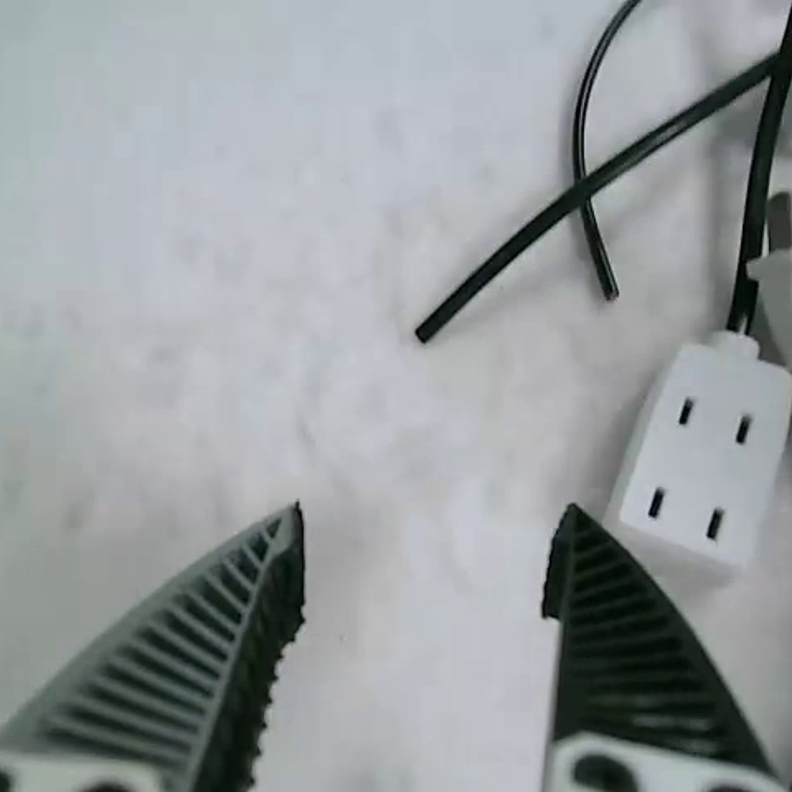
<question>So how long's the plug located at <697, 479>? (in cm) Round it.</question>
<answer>5</answer>
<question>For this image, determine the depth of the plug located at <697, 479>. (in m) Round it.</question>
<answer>0.15</answer>
